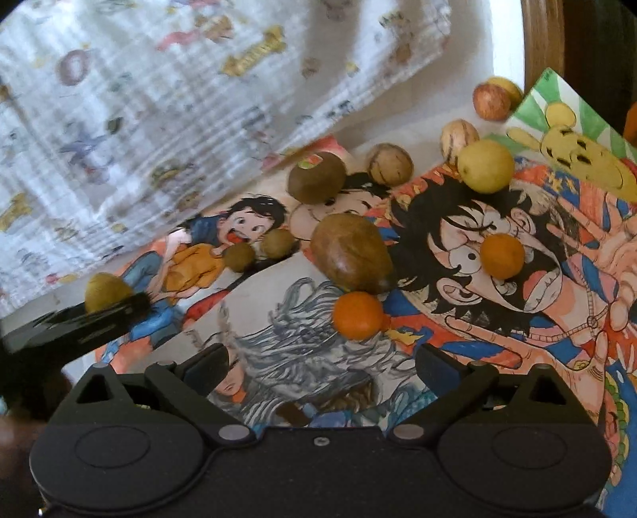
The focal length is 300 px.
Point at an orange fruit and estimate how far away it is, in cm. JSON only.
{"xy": [358, 315], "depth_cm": 19.2}
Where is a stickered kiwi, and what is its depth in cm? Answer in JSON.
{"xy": [317, 175], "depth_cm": 28.0}
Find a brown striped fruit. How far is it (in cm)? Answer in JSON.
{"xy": [390, 163], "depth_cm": 28.2}
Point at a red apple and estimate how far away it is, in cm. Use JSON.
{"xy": [492, 100], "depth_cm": 33.4}
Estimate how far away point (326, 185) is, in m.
0.29
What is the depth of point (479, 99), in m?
0.34
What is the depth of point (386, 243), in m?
0.25
